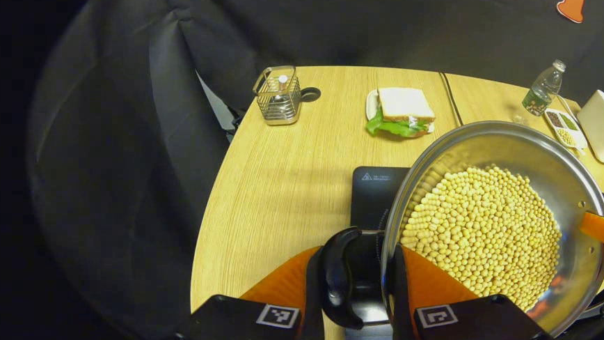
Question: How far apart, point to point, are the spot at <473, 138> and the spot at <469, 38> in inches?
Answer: 19.6 inches

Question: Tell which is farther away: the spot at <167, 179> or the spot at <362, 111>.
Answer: the spot at <167, 179>

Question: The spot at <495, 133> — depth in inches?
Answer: 5.8 inches

